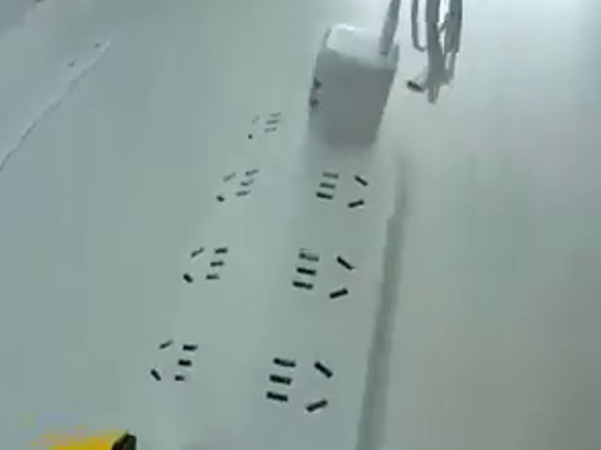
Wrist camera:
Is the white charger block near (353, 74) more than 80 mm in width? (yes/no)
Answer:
no
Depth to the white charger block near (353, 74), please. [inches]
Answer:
6.8 in
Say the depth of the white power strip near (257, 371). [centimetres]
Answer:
14.2 cm
